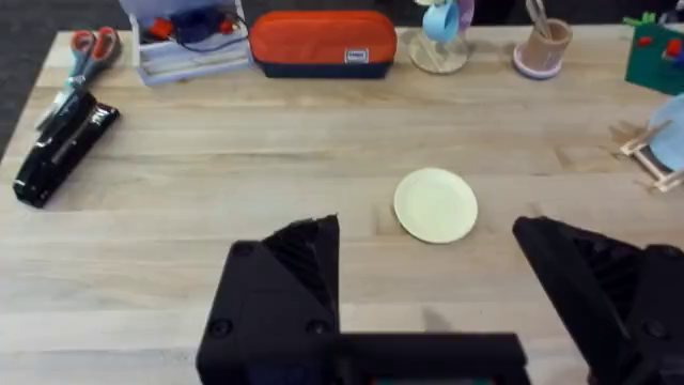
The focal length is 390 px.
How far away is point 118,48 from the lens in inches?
26.73

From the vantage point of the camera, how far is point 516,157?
583mm

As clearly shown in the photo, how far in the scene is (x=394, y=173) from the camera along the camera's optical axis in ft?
1.87

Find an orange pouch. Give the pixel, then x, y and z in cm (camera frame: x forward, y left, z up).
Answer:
(320, 43), at (60.5, 2.9, 23.8)

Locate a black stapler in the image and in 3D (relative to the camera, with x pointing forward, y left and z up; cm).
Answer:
[59, 150], at (55.0, 39.6, 6.5)

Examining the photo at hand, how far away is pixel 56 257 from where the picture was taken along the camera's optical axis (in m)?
0.51

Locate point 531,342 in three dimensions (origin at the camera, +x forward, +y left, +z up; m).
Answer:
(0.467, -0.232, -0.176)

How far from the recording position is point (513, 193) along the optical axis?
0.56 metres

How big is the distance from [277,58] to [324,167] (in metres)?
0.20

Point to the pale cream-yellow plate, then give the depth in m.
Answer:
[437, 205], 0.543 m

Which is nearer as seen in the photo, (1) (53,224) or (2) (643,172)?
(1) (53,224)

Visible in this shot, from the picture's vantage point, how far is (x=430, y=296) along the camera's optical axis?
1.613 feet

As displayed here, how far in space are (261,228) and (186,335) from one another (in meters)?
0.16

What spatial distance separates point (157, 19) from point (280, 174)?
358 mm

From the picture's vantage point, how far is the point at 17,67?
5.585 feet

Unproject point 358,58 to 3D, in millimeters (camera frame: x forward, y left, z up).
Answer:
(623, -31, 221)

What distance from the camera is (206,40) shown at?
0.64 m

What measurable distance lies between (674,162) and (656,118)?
2.63 inches

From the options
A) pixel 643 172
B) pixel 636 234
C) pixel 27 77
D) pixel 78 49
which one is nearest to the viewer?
pixel 636 234

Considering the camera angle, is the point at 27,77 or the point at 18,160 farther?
the point at 27,77
